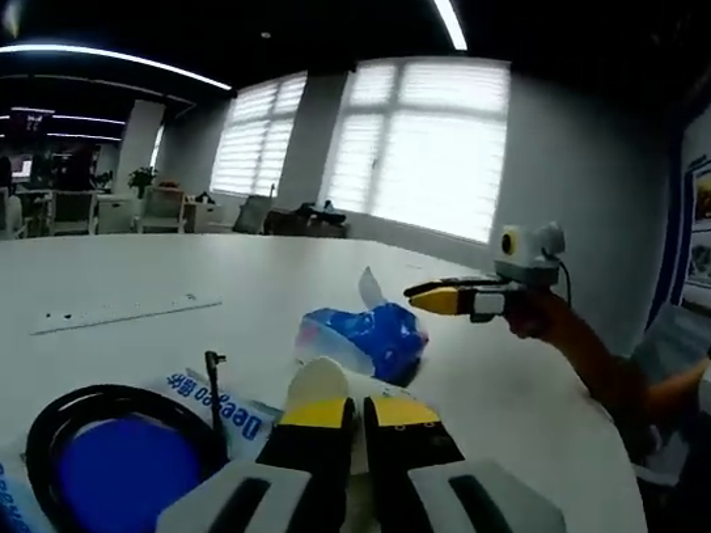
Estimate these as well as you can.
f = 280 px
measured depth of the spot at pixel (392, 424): 8.4 centimetres
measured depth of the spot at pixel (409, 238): 246.7 centimetres
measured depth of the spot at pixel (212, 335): 28.8 centimetres
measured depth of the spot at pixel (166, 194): 238.5 centimetres
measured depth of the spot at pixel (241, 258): 68.5 centimetres
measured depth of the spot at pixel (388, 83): 261.4 centimetres
